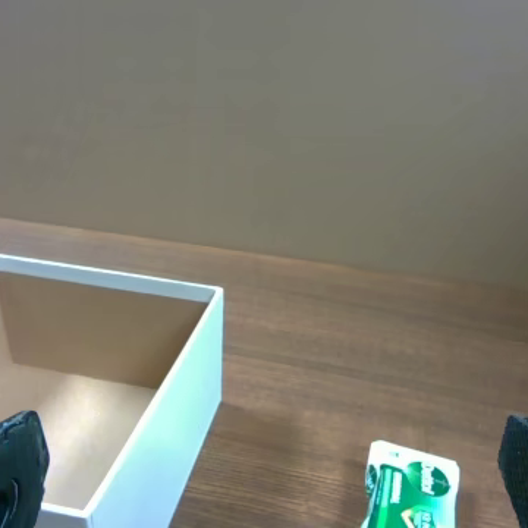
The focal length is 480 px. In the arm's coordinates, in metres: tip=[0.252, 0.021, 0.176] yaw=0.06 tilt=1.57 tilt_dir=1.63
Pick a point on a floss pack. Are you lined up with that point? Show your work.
Floss pack: pixel (411, 492)
Going straight down, the gripper lands: below the picture
Error right in the picture ≈ 0.087 m
Error up in the picture ≈ 0.124 m
Picture right, in the arm's axes = (cos(yaw), sin(yaw)) = (cos(0.06), sin(0.06)) = (0.998, 0.060)
Picture up, in the arm's axes = (-sin(yaw), cos(yaw)) = (-0.060, 0.998)
Move = error right × picture right + error up × picture up = 0.087 × (0.998, 0.060) + 0.124 × (-0.060, 0.998) = (0.079, 0.129) m
Goal = tip + move = (0.252, 0.021) + (0.079, 0.129) = (0.331, 0.150) m
Distance to move = √(0.079² + 0.129²) = 0.151 m
Lined up (within 0.02 m)? 0.151 ≥ 0.02, so no
